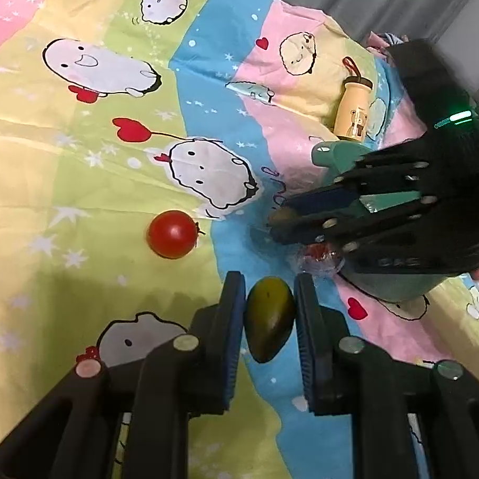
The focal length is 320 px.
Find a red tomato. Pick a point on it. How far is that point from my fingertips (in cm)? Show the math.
Where the fingertips would meet: at (273, 285), depth ≈ 13.1 cm
Red tomato: at (171, 233), depth ≈ 20.1 cm
Ahead = object depth − fingertip depth = 20.1 − 13.1 = 7.0 cm
Right of the fingertips ≈ -6.6 cm
Down from the fingertips ≈ -1.4 cm
Distance = √(ahead² + right² + down²) = √(7.0² + (-6.6)² + (-1.4)²) = 9.7 cm
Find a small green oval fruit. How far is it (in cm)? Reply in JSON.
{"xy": [271, 307], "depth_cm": 10.5}
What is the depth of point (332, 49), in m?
0.642
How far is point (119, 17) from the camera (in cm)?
40.3
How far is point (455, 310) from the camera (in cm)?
38.3
